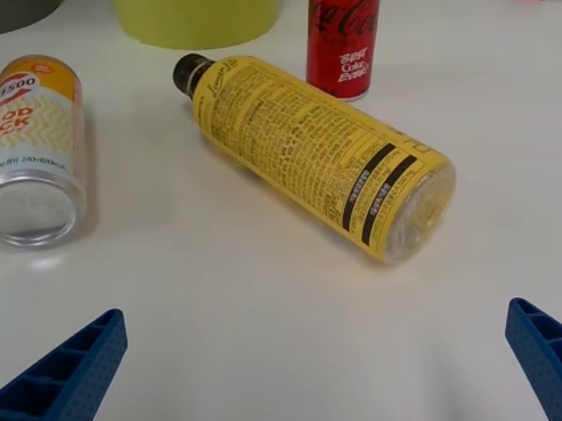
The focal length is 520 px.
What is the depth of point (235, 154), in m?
0.318
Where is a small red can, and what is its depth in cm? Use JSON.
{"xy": [344, 24], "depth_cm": 37.0}
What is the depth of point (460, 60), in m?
0.485
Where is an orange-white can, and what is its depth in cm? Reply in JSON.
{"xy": [40, 148], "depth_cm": 26.7}
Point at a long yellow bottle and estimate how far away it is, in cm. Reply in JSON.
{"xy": [312, 156], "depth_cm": 27.1}
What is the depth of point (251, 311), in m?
0.255
